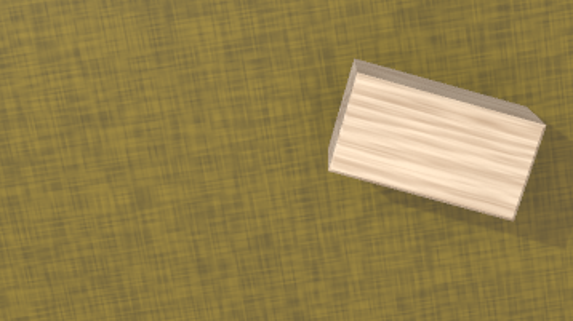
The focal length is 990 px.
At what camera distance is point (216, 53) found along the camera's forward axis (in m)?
0.435

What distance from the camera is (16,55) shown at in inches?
17.27

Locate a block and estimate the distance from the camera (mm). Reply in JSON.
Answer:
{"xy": [434, 139], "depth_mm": 398}

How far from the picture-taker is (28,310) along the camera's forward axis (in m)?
0.468

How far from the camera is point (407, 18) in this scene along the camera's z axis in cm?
42.8

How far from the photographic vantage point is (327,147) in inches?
17.47

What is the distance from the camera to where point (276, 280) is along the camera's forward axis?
46.0 cm
